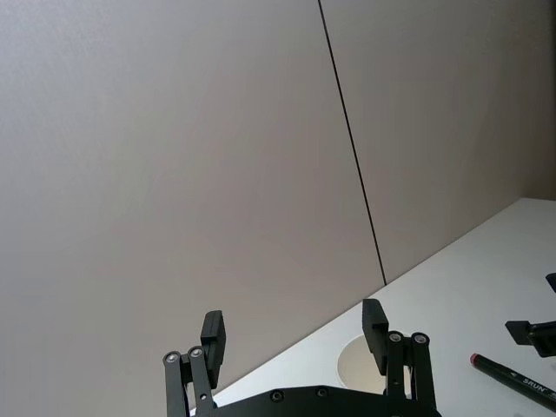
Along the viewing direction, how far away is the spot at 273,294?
52 cm
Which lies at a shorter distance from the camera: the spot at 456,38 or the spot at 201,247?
The spot at 201,247
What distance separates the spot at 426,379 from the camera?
14 cm
